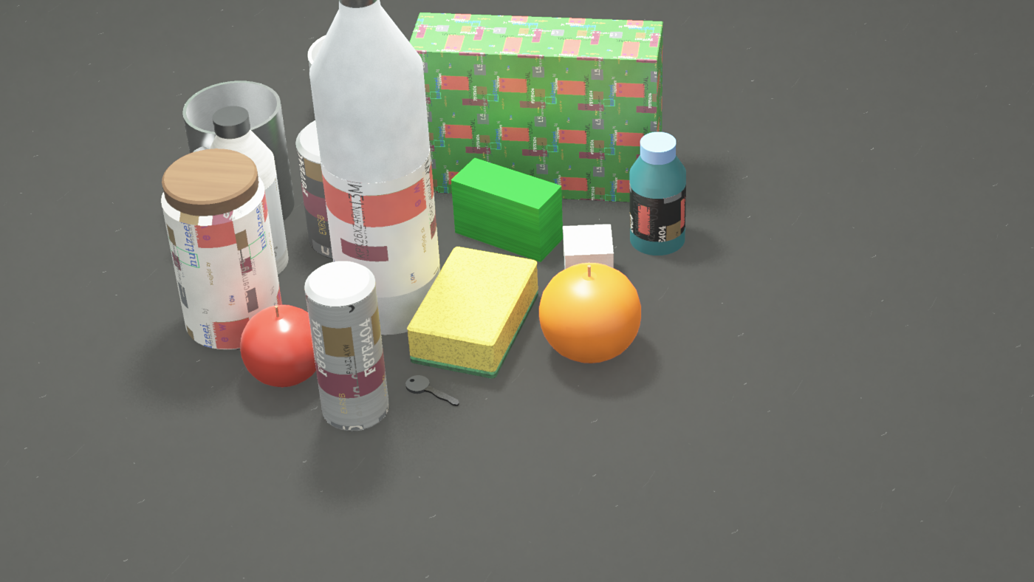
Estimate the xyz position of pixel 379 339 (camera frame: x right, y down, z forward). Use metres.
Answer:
(-0.105, 0.037, 1.456)

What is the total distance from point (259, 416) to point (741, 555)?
1.319 feet

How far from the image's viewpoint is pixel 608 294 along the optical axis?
1501 mm

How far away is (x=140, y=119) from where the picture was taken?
1855mm

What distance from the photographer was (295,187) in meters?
1.754

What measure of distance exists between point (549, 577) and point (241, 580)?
8.75 inches

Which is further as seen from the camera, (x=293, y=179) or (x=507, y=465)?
(x=293, y=179)

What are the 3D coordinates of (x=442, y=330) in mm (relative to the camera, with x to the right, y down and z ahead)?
(-60, 32, 1527)

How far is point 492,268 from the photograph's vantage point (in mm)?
1587

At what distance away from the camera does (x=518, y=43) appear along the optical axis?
164.7 centimetres

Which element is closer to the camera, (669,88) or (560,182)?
(560,182)

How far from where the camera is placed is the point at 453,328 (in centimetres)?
152.8

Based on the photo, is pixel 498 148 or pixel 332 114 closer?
pixel 332 114

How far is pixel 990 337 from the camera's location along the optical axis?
155.0cm

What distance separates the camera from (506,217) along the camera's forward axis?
1.644 meters

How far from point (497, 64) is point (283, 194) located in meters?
0.229

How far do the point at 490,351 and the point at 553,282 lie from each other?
0.076m
